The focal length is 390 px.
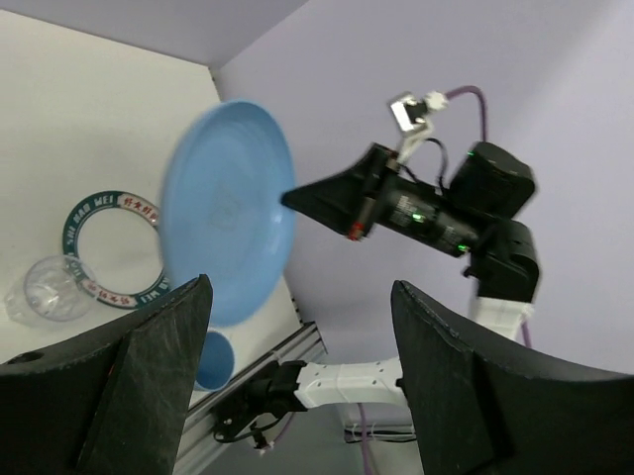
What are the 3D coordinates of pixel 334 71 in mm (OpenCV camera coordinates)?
(42, -378, 867)

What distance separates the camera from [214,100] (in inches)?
37.75

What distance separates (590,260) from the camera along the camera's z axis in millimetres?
702

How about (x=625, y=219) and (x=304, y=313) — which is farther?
(x=304, y=313)

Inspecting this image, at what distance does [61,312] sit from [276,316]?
465mm

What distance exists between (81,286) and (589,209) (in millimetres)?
858

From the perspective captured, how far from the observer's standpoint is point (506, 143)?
28.85 inches

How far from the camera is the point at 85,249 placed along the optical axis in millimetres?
591

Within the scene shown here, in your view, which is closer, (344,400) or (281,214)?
(281,214)

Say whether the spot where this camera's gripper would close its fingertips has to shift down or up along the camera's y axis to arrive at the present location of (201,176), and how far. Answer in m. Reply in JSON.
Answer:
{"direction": "up", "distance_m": 0.070}

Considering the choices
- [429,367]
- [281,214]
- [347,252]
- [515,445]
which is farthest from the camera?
[347,252]

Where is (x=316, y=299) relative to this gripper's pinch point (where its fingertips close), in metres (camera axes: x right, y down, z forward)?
(0.008, 0.135, 0.851)

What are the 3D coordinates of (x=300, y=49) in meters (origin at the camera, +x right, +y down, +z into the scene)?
(-0.035, -0.442, 0.896)

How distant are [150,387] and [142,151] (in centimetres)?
73.0

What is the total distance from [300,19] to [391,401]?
823mm

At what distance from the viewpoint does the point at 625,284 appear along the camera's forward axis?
68.4 centimetres

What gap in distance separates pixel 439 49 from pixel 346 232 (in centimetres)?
54.5

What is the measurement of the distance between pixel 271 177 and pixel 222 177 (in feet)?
0.256

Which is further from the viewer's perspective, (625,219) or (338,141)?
(338,141)

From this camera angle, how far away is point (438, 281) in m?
0.841

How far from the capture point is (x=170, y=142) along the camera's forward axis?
0.800 m

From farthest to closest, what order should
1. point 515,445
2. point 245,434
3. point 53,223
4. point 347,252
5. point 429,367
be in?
point 347,252 → point 245,434 → point 53,223 → point 429,367 → point 515,445

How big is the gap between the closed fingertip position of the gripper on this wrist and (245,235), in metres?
0.256

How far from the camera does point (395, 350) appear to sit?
922 mm

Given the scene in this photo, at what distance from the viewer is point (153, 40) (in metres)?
0.798

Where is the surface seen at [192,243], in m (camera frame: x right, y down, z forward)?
(-0.101, 0.003, 0.318)

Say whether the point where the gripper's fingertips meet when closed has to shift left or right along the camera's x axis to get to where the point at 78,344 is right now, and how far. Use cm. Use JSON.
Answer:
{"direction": "left", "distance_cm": 4.6}
